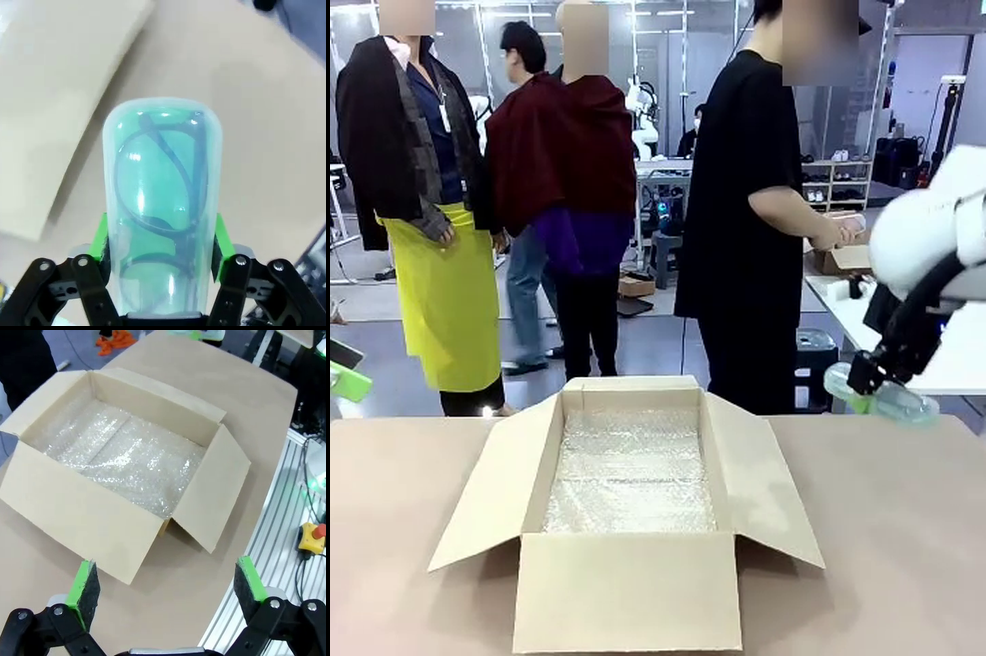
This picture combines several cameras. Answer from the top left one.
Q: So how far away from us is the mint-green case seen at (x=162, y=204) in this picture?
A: It's about 119 millimetres away.
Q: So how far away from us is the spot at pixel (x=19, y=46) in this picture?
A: It's about 198 millimetres away.
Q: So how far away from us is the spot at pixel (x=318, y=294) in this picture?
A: It's about 1357 millimetres away.
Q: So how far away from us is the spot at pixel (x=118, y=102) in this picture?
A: It's about 295 millimetres away.
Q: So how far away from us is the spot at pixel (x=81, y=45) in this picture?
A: It's about 225 millimetres away.
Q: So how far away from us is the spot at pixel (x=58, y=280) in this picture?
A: It's about 90 millimetres away.
